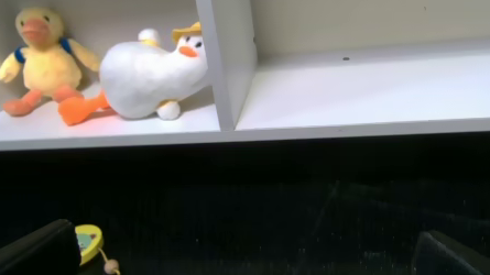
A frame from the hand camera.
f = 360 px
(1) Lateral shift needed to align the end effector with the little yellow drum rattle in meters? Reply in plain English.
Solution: Measured sideways from the fingers, the position of the little yellow drum rattle is 0.156 m to the left.
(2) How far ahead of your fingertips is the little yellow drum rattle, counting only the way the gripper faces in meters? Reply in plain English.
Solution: The approach depth from the fingertips to the little yellow drum rattle is about 0.172 m.
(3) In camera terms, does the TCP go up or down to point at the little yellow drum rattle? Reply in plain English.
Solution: In this camera frame, the fingers aim at the little yellow drum rattle once they move down.
